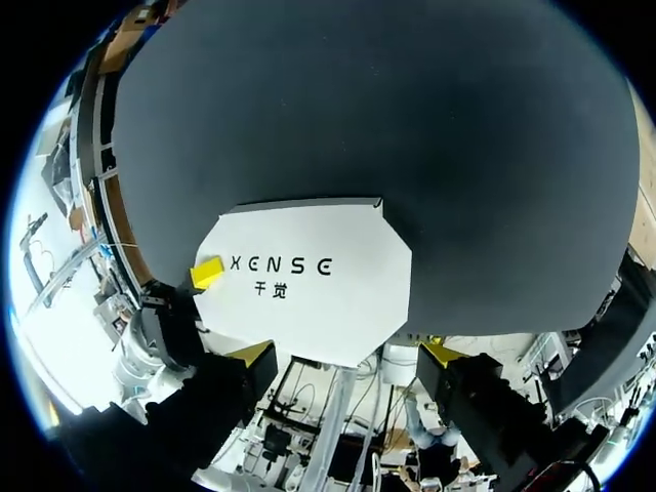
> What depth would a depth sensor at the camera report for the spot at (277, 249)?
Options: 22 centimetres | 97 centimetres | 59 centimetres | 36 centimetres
22 centimetres
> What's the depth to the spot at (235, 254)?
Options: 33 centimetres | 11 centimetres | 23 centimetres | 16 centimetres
23 centimetres
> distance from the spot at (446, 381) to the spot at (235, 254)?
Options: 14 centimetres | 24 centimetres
24 centimetres
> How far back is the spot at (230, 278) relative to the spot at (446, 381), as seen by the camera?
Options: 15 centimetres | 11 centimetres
15 centimetres
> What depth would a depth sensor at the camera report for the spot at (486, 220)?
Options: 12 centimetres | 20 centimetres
20 centimetres
